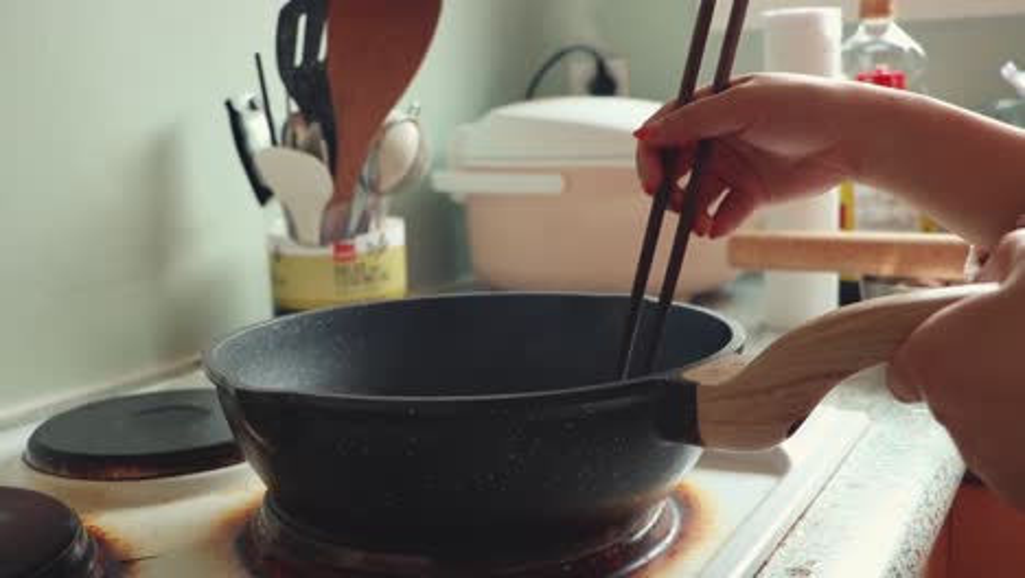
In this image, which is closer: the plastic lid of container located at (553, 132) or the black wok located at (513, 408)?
black wok
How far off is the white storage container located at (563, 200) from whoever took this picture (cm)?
163.6
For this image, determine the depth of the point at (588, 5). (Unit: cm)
203.5
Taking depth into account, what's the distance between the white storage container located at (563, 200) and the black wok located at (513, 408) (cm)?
74.1
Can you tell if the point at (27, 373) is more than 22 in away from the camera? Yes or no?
yes
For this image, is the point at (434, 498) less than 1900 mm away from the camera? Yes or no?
yes
